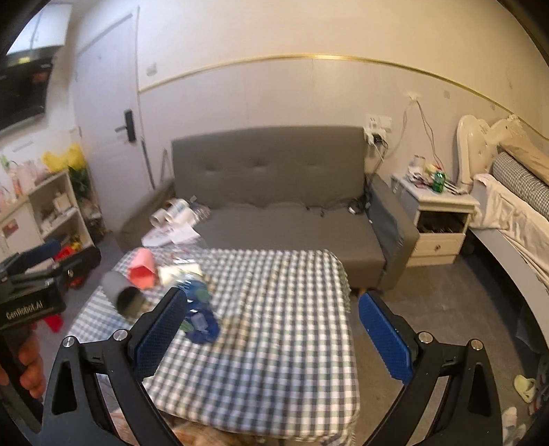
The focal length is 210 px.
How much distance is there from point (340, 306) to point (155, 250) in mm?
509

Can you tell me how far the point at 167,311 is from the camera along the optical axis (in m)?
0.081

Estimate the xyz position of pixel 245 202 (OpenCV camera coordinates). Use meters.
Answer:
(-0.165, -0.119, 1.229)

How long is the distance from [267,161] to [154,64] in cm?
109.7

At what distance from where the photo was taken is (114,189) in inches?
60.02

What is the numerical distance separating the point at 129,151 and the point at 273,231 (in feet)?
4.366

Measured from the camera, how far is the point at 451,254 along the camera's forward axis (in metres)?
1.002

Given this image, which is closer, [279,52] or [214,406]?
[214,406]

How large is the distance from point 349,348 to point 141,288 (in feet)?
1.472

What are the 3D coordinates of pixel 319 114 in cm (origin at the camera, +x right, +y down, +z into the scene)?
(25.8, -62.0, 109.5)

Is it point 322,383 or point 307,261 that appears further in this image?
point 307,261

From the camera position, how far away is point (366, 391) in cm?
55.6

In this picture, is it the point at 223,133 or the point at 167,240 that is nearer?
the point at 167,240

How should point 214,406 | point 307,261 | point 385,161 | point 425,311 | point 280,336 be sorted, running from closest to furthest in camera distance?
point 214,406
point 280,336
point 307,261
point 425,311
point 385,161

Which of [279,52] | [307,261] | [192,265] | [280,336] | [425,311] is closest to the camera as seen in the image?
[280,336]

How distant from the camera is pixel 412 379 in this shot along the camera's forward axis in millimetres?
43

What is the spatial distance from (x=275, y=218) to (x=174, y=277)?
0.755 meters

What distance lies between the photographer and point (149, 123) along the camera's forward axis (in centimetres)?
121.2

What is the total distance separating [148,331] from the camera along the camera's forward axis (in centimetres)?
6.5

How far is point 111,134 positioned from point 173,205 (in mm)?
979

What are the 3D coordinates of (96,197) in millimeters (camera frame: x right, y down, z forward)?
(-1807, -276, 1605)

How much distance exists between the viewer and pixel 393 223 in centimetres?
76.2

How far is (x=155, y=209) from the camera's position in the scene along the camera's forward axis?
1131mm
